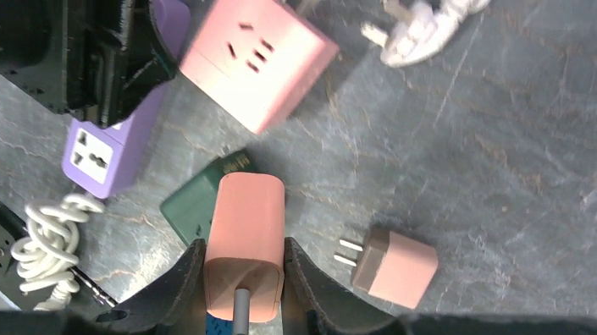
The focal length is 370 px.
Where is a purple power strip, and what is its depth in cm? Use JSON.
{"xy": [102, 151], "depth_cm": 27.9}
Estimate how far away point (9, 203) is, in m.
0.39
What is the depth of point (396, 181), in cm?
24.0
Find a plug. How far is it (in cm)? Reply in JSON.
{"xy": [395, 266], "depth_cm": 23.1}
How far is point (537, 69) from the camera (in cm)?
19.4
